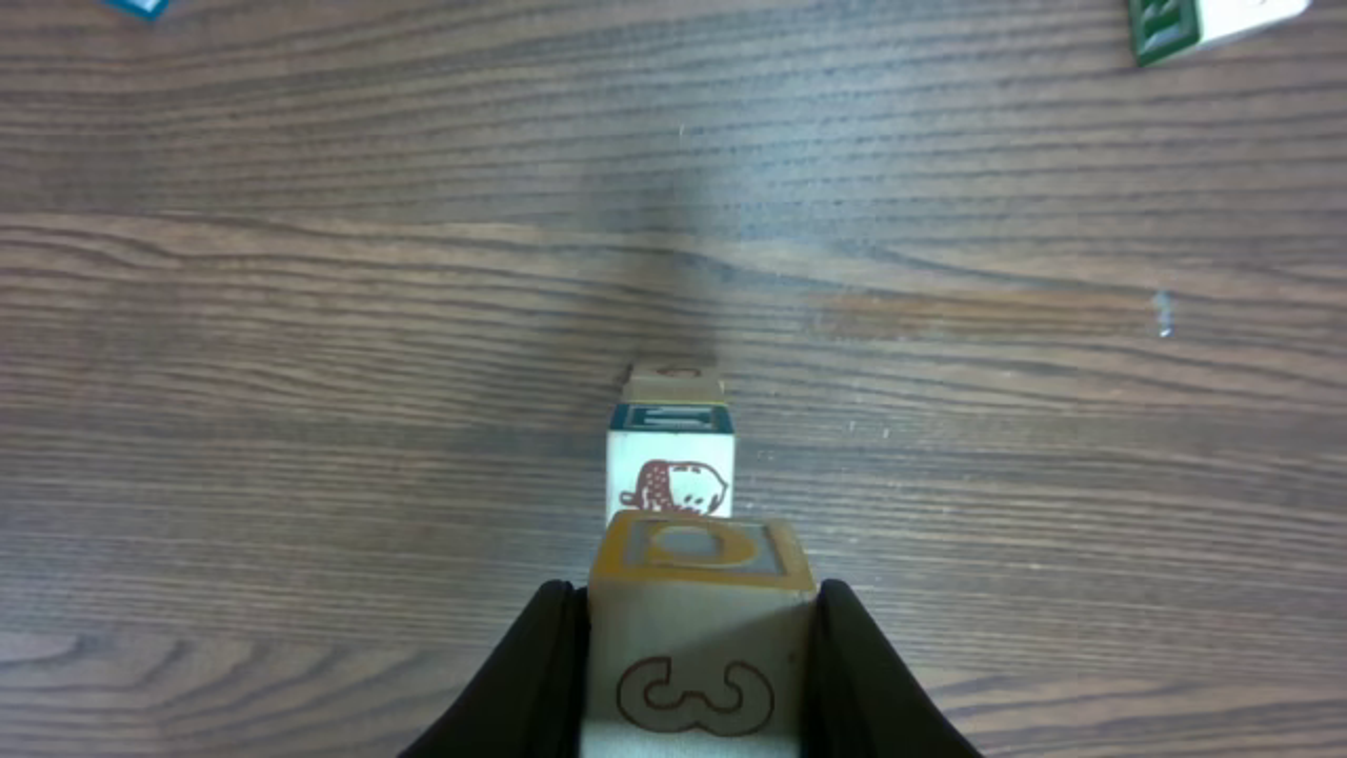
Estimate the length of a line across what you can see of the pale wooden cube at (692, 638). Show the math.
Actual size ≈ 2.6 cm
Edge pixels: (591, 633), (805, 645)
Apparent size = sqrt((805 - 591)^2 + (645 - 633)^2) = 214 px
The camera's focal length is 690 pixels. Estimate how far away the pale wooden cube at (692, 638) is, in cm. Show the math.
Distance from the camera = focal length * actual size / apparent size = 690 * 2.6 / 214 = 8.4 cm
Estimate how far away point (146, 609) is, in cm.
26.3
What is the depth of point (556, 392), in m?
0.248
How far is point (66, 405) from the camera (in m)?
0.248
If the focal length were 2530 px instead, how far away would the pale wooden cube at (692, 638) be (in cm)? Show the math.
Distance from the camera = focal length * actual size / apparent size = 2530 * 2.6 / 214 = 30.7 cm
